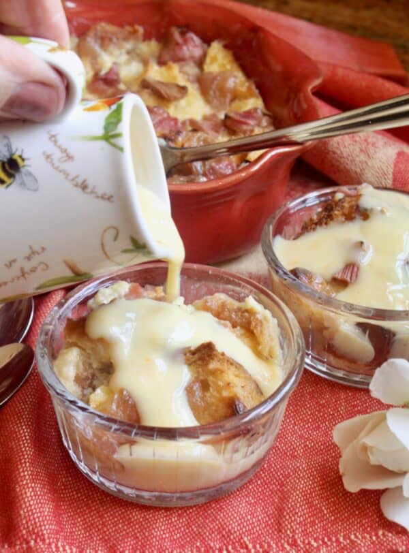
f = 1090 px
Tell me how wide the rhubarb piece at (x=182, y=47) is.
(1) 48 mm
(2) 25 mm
(2)

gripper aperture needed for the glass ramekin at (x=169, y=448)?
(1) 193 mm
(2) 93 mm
(2)

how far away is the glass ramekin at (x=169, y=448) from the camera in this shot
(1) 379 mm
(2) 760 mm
(1)

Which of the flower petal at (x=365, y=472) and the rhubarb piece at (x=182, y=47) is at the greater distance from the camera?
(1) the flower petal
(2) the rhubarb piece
(2)

